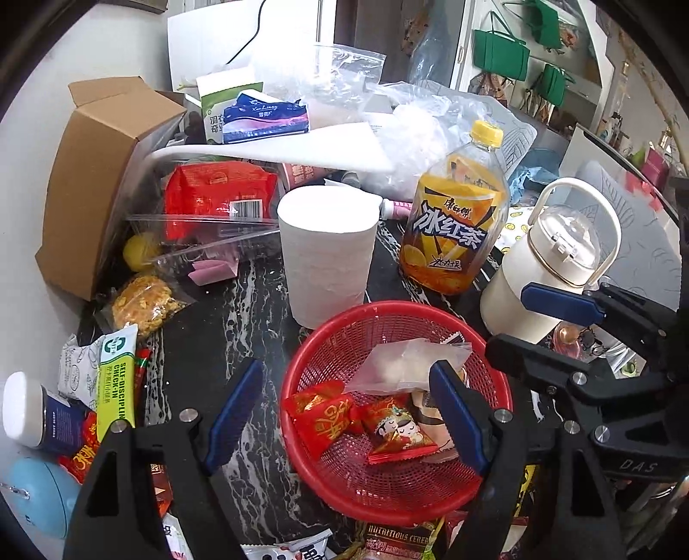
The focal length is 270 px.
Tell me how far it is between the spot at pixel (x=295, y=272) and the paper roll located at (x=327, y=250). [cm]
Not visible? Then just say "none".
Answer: Approximately 4.1cm.
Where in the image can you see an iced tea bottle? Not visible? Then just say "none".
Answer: (x=457, y=224)
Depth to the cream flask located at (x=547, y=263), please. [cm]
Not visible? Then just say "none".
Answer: Approximately 17.9cm.
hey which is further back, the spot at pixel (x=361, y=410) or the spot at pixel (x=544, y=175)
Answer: The spot at pixel (x=544, y=175).
